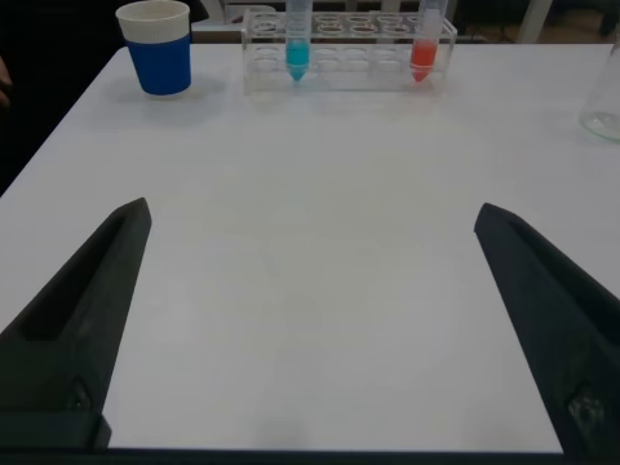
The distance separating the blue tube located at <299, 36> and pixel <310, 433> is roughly 399 mm.
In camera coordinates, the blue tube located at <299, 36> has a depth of 457 mm.
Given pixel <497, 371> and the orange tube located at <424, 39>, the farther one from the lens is the orange tube located at <424, 39>.
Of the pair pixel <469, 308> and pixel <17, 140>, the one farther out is pixel <17, 140>.
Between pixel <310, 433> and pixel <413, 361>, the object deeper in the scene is pixel <413, 361>.
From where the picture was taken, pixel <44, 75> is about 759 mm away.
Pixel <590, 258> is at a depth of 323 mm.
